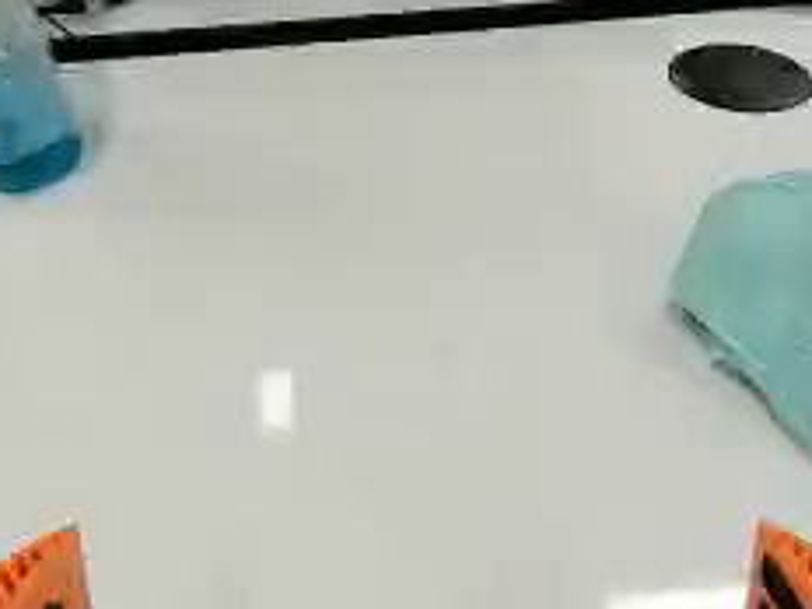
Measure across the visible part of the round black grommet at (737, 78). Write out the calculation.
Physical span: about 9.0 cm
Edge pixels: (670, 78), (810, 78)
Span in the image = 810 - 670 = 140 px
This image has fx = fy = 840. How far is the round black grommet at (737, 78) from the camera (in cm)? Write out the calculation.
Depth = focal length * physical span / span in the image = 840 * 9.0 / 140 = 54.0 cm
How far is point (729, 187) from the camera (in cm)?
41.3
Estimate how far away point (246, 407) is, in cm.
34.7
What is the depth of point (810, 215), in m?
0.391
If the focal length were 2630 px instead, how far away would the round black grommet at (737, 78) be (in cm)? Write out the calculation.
Depth = focal length * physical span / span in the image = 2630 * 9.0 / 140 = 169.1 cm
